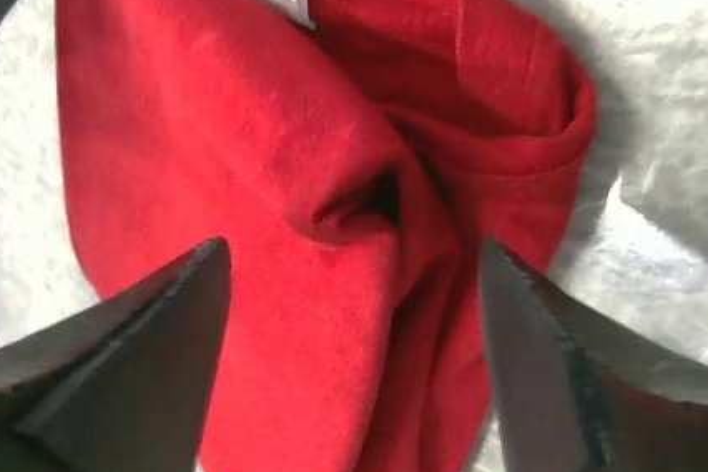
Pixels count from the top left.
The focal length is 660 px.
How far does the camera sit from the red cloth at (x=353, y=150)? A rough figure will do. I'd say 15 cm.
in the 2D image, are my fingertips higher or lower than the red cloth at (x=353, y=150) The fingertips are lower in the 2D image.
